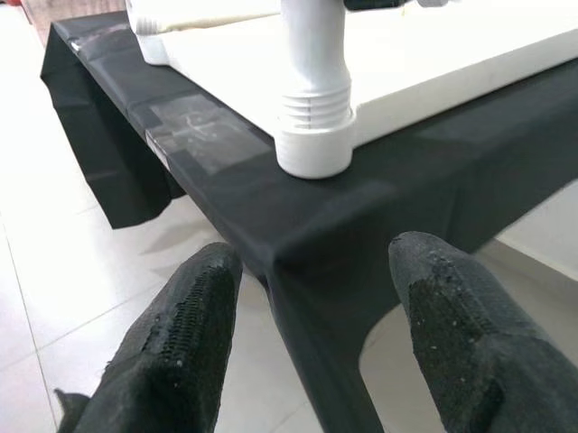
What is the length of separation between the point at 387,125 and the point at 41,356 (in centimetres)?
102.2

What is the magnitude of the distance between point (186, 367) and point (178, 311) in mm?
11

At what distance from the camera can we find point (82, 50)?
1.817ft

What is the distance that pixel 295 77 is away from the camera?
202 mm

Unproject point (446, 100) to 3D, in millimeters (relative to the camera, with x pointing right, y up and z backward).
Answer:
(127, 98, -300)

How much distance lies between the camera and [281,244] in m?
0.201

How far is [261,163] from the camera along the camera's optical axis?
0.260 m

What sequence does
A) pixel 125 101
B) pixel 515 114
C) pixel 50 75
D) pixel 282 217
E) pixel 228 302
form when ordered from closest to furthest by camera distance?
pixel 228 302, pixel 282 217, pixel 515 114, pixel 125 101, pixel 50 75

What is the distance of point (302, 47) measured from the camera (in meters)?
0.189

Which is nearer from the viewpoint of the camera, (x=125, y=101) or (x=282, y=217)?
(x=282, y=217)

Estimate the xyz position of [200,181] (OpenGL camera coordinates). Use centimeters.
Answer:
(-6.5, 2.5, -25.1)

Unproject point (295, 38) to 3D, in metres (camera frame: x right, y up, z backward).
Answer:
(0.001, 0.094, -0.187)

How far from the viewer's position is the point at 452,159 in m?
0.254

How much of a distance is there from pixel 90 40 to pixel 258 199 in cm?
57.2

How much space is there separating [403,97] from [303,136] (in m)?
0.099

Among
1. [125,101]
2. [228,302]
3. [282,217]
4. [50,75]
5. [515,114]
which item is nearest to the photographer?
[228,302]

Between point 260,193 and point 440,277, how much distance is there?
17.1 centimetres

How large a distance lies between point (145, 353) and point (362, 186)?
0.191m

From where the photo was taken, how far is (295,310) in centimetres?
21.4

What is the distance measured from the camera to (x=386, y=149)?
0.875 ft

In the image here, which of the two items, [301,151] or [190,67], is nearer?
[301,151]

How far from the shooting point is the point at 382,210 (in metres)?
0.225

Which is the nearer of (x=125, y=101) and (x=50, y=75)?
(x=125, y=101)
